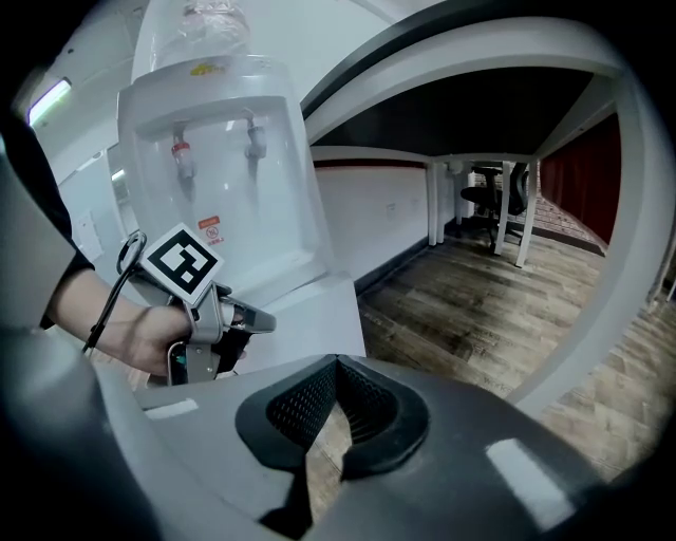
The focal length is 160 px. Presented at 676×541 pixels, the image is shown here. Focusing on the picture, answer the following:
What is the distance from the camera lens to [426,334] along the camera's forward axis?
561mm

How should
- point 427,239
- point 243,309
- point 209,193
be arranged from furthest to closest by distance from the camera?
1. point 427,239
2. point 209,193
3. point 243,309

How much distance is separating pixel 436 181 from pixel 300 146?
3.814ft

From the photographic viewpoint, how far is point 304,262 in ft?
0.93

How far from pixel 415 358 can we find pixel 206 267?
622 millimetres

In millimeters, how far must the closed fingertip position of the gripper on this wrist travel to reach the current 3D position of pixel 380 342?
558

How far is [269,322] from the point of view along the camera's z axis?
0.696ft

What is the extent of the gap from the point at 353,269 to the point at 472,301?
0.61 meters

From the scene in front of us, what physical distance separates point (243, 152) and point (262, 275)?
0.21 meters

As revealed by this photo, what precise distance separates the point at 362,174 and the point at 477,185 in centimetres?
171.0

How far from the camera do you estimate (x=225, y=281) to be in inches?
9.52

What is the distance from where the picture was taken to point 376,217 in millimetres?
791

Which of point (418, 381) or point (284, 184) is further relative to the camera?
point (284, 184)

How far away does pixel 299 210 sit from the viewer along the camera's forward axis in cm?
28.6

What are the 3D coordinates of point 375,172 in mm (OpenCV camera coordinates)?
(180, -490, 703)

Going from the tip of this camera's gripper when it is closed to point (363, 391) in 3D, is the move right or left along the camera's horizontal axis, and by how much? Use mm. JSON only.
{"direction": "right", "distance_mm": 20}

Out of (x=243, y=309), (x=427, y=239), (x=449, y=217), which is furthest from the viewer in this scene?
(x=449, y=217)

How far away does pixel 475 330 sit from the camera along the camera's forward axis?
49.7 centimetres

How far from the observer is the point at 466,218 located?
1406 millimetres

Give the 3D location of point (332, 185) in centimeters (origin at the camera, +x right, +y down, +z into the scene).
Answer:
(-2.7, -34.9, 59.6)

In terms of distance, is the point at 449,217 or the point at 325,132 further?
the point at 449,217

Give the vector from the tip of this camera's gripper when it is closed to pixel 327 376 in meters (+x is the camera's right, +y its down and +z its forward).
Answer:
(0.000, 0.010, -0.021)

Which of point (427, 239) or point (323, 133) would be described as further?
point (427, 239)

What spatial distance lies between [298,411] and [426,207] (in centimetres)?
133.2

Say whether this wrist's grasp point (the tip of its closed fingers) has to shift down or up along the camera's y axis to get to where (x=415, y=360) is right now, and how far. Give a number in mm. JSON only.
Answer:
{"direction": "down", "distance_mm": 258}

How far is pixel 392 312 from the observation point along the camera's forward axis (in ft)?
2.32

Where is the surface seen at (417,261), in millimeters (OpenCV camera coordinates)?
(544, -72, 1034)
